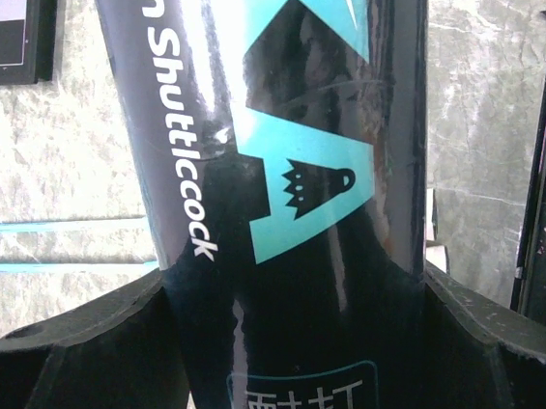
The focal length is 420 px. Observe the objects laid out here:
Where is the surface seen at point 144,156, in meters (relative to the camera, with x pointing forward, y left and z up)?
(0.079, 0.023, 0.009)

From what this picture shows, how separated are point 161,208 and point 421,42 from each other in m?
0.06

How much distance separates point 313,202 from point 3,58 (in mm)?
384

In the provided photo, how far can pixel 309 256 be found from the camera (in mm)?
74

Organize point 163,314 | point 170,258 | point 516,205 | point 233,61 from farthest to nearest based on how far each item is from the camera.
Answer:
point 516,205
point 163,314
point 170,258
point 233,61

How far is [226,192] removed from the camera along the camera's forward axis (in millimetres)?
71

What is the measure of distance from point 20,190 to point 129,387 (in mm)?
343

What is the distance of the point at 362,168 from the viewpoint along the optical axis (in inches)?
2.78

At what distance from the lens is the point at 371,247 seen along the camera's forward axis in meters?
0.08

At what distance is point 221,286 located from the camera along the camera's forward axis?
7.9 centimetres

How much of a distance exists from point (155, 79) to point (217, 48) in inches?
0.51

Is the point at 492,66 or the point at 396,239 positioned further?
the point at 492,66

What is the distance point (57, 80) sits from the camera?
36.9 cm

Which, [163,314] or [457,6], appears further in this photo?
[457,6]

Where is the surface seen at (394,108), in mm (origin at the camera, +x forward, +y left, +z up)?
(70, -21, 17)

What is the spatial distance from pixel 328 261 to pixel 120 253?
0.966 feet

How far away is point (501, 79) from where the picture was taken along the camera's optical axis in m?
0.24

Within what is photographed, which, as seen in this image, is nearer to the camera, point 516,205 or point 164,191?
point 164,191

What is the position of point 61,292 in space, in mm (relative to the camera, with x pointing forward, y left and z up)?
(359, 169, -72)

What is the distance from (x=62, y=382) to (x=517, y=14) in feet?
0.94

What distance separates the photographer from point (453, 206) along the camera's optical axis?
0.25 meters

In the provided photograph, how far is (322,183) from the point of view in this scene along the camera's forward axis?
0.228 feet

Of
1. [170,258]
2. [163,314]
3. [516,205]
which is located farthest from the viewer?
[516,205]
